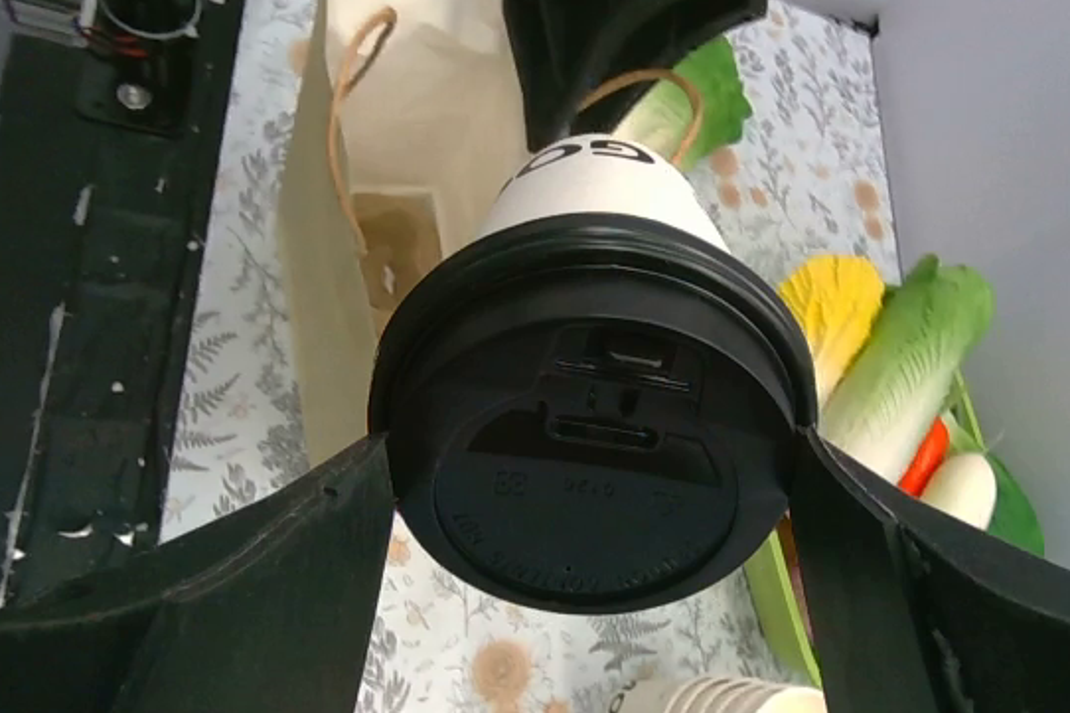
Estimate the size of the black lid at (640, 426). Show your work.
Real size ≈ 7.7 cm
Endpoints: (380, 352), (792, 470)
Size in pixels = √((792 - 380)² + (470 - 352)²) = 429 px
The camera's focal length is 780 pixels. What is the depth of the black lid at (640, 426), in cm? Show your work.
Depth = focal length × real size / size in pixels = 780 × 7.7 / 429 = 14.0 cm
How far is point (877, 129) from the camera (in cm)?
94.3
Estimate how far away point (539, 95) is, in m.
0.378
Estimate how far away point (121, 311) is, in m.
0.525
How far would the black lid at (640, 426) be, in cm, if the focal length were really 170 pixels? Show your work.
Depth = focal length × real size / size in pixels = 170 × 7.7 / 429 = 3.1 cm
